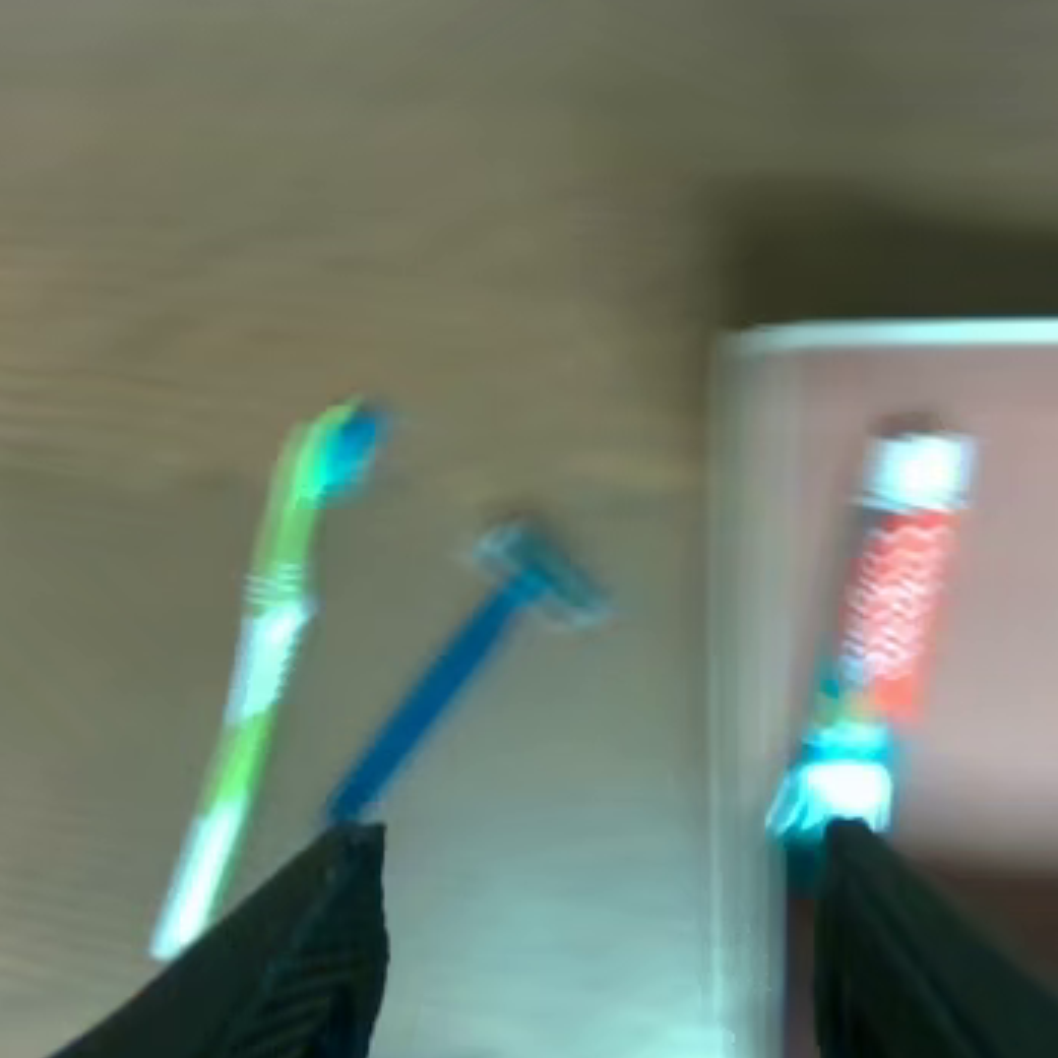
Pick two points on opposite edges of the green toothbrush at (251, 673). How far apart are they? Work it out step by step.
Actual size ≈ 19.7 cm
Edges: (153, 954), (345, 404)
Size in pixels = sqrt((345 - 153)^2 + (954 - 404)^2) = 583 px
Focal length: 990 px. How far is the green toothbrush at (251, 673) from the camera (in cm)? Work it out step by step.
Distance from the camera = focal length * actual size / size in pixels = 990 * 19.7 / 583 = 33.5 cm
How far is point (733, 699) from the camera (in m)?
0.322
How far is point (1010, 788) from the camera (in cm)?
31.2
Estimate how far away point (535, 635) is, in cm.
33.0
